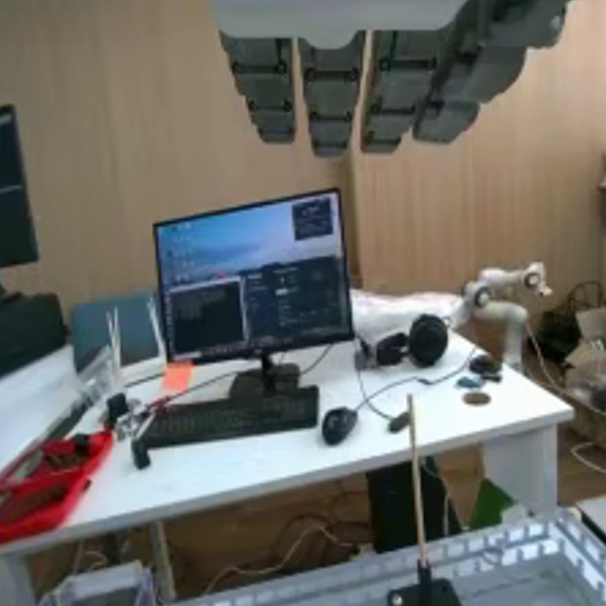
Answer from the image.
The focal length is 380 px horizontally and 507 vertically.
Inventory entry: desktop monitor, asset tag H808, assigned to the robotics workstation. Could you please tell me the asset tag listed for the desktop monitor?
The asset tag listed for the desktop monitor is H808.
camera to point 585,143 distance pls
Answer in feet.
9.0 ft
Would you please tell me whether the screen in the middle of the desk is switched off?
No, the screen is on and showing a desktop with open windows.
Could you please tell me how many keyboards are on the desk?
One keyboard
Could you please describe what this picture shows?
A white desk with a lit monitor, a black keyboard, a mouse and headphones stands in front of a wood-panelled wall, with a small white robot arm to the right and grey gripper fingers at the top.
